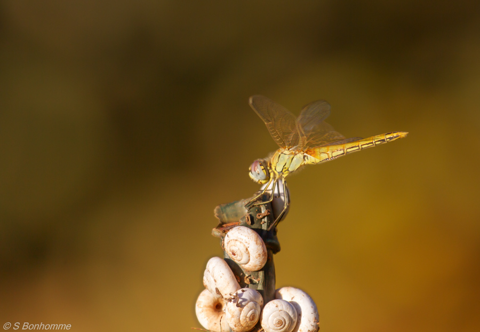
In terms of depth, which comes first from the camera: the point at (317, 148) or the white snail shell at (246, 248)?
white snail shell at (246, 248)

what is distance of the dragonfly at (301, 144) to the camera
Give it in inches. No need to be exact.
4

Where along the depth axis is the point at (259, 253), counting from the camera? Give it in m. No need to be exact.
0.09

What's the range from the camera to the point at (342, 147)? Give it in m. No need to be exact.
0.12

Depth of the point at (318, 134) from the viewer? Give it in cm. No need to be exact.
12

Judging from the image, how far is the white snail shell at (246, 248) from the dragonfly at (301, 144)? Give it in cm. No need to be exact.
3

